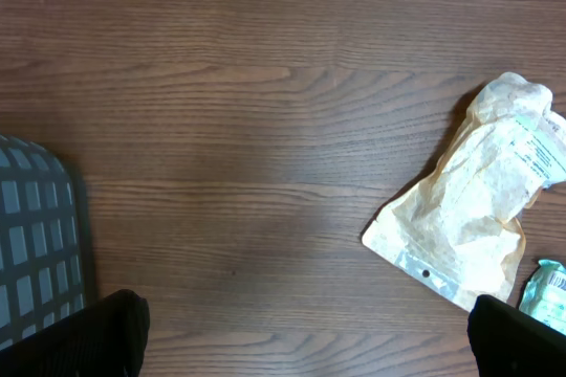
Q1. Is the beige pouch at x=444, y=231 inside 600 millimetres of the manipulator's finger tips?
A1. Yes

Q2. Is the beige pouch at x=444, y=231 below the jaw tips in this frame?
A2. No

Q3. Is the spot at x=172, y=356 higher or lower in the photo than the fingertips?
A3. Lower

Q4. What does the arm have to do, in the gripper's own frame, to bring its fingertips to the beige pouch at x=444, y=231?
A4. Right 136 millimetres / down 111 millimetres / forward 209 millimetres

